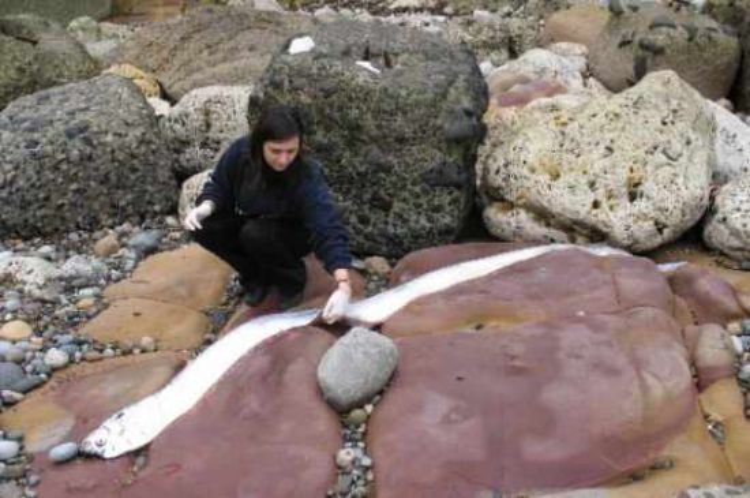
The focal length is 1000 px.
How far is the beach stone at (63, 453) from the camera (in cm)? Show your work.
Endpoints: (48, 457), (79, 447)
Real size ≈ 13.7 cm
Size in pixels = √((79 − 48)² + (457 − 447)²) = 33 px
Distance from the camera = focal length × real size / size in pixels = 1000 × 13.7 / 33 = 415.2 cm
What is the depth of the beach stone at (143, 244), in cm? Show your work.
Endpoints: (127, 246), (163, 233)
Real size ≈ 23.8 cm
Size in pixels = √((163 − 127)² + (246 − 233)²) = 38 px
Distance from the camera = focal length × real size / size in pixels = 1000 × 23.8 / 38 = 626.3 cm
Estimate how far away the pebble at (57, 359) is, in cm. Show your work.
Endpoints: (43, 358), (69, 358)
Real size ≈ 13.3 cm
Size in pixels = 69 − 43 = 26 px
Distance from the camera = focal length × real size / size in pixels = 1000 × 13.3 / 26 = 511.5 cm
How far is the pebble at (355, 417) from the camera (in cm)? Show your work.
Endpoints: (343, 423), (366, 411)
Real size ≈ 11.3 cm
Size in pixels = √((366 − 343)² + (423 − 411)²) = 26 px
Distance from the camera = focal length × real size / size in pixels = 1000 × 11.3 / 26 = 434.6 cm
